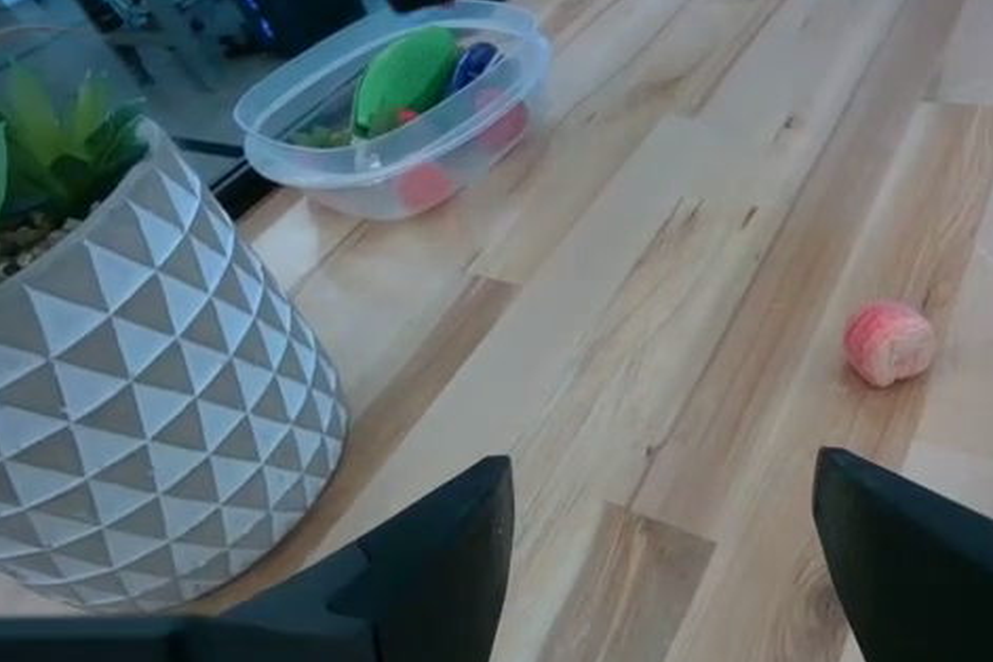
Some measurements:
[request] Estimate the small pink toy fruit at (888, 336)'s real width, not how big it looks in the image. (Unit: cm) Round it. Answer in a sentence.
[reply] The physical width of the small pink toy fruit at (888, 336) comes out to 3 centimetres.
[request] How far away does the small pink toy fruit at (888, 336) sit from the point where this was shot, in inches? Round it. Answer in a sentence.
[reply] In this image, the depth of the small pink toy fruit at (888, 336) is roughly 9 inches.
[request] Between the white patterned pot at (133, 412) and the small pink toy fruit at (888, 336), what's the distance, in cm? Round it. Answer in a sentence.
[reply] Going straight from the white patterned pot at (133, 412) to the small pink toy fruit at (888, 336) covers 23 centimetres.
